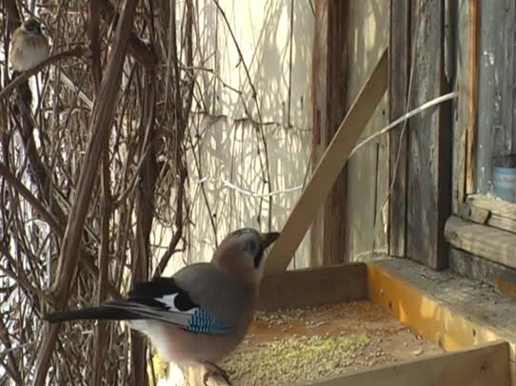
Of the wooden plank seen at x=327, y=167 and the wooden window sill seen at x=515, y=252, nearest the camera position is the wooden window sill.
